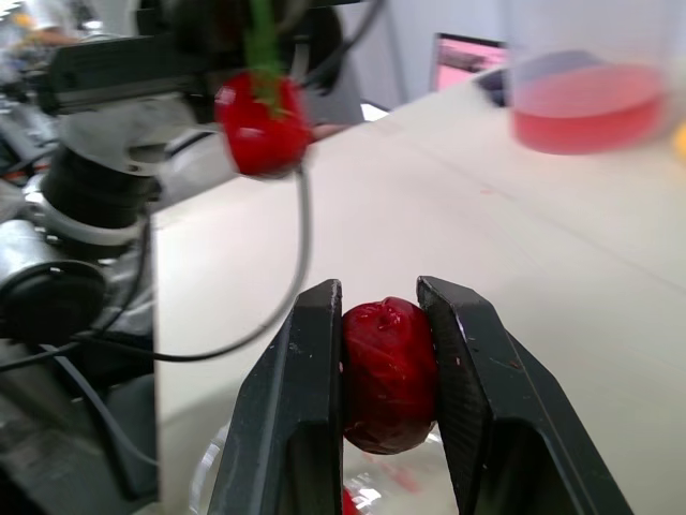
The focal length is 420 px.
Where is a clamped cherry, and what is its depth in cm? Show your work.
Pixel: (389, 377)
Edges: (389, 297), (389, 454)
Span in pixels = 454 - 297 = 157 px
Actual span ≈ 3.0 cm
Distance = focal length × actual span / span in pixels = 420 × 3.0 / 157 = 8.0 cm
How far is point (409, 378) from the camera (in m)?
0.074
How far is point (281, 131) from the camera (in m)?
0.104
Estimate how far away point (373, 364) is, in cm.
7.5
